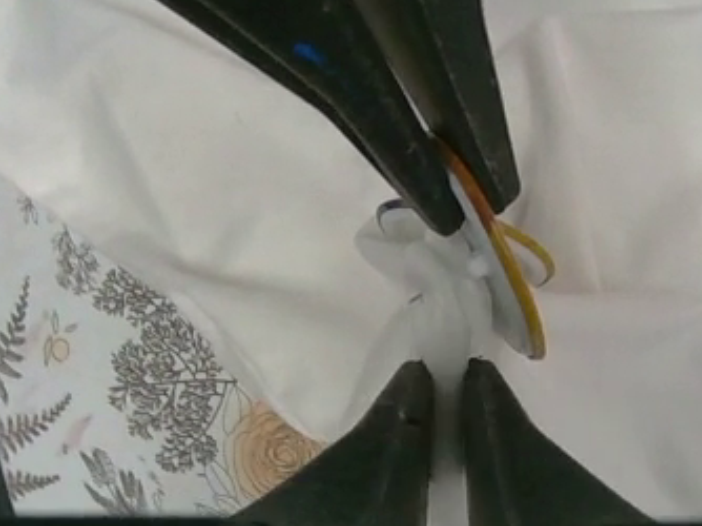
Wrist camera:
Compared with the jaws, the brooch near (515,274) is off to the right.
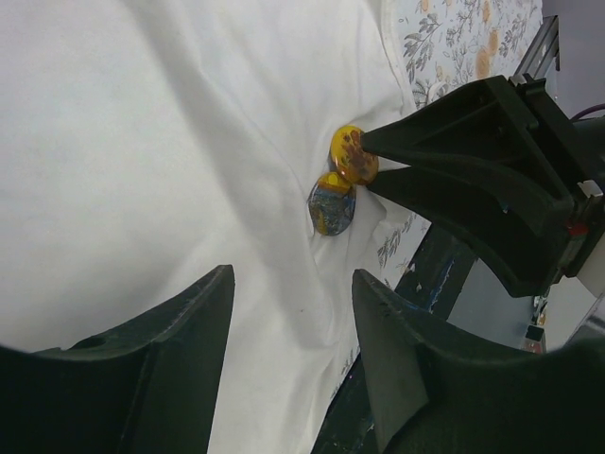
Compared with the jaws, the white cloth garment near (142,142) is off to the left.
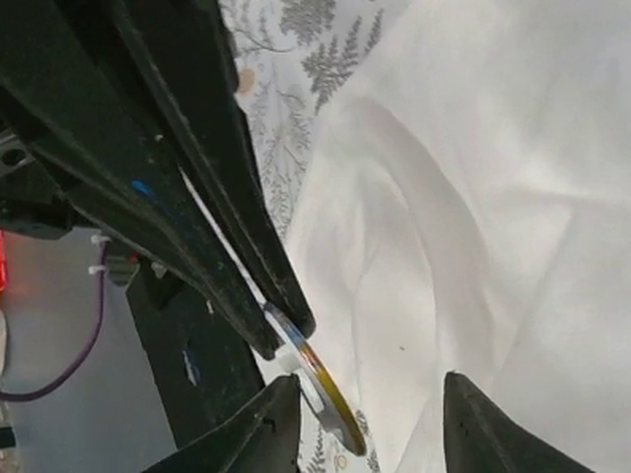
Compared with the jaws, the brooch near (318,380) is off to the left.
